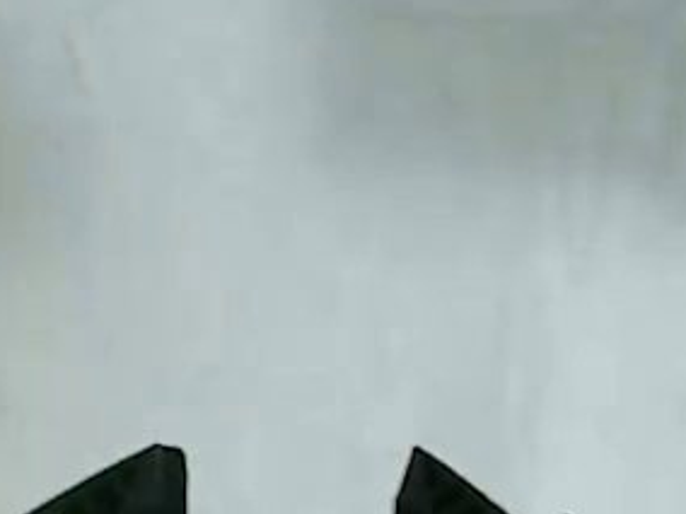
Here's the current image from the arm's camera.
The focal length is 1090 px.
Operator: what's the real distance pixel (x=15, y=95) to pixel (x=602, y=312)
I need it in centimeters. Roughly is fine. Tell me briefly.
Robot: The vector from pixel (x=15, y=95) to pixel (x=602, y=312) has a length of 12 cm.
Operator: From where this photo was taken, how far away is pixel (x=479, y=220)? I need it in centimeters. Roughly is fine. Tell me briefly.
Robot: Pixel (x=479, y=220) lies at roughly 21 cm from the camera.
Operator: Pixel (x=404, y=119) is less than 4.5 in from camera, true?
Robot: No.
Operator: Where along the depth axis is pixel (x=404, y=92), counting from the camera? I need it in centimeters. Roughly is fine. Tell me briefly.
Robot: The z-distance from the camera to pixel (x=404, y=92) is 21 cm.
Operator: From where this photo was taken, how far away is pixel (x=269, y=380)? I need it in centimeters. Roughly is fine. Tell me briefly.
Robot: In this image, the depth of pixel (x=269, y=380) is roughly 20 cm.
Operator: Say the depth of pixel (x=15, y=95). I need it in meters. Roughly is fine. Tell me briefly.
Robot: In camera coordinates, pixel (x=15, y=95) has a depth of 0.19 m.
